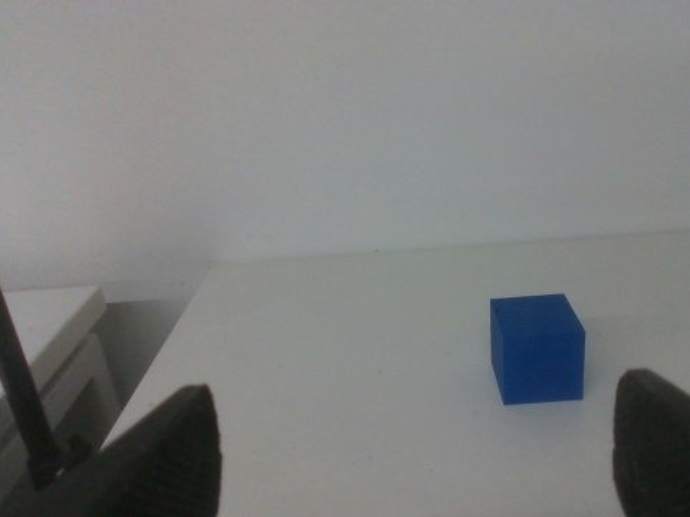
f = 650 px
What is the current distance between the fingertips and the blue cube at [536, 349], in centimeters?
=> About 29.8 cm straight-line.
